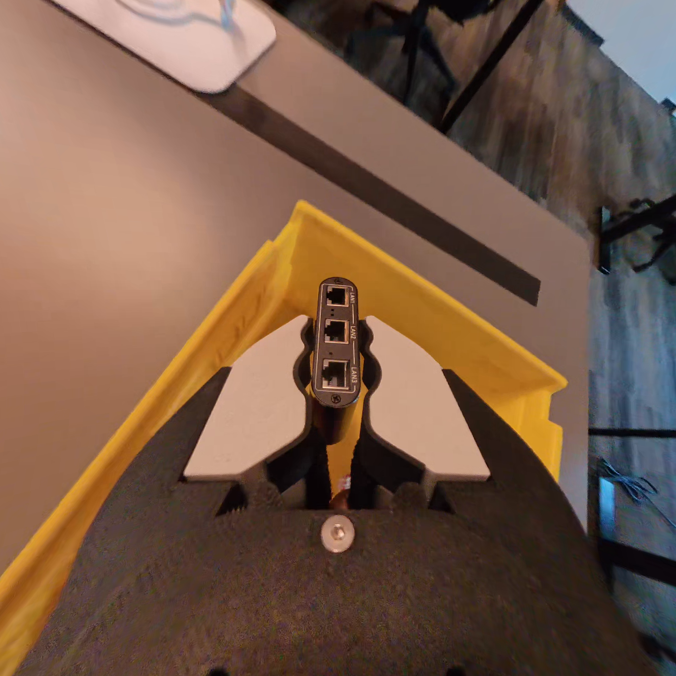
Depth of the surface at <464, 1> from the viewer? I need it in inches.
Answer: 46.8 in
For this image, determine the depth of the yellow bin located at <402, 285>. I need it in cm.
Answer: 17.9 cm
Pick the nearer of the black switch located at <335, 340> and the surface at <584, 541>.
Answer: The surface at <584, 541>
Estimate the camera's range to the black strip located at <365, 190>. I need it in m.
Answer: 0.322 m
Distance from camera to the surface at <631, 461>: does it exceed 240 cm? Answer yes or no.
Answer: No
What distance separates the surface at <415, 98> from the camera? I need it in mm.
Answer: 1569 mm
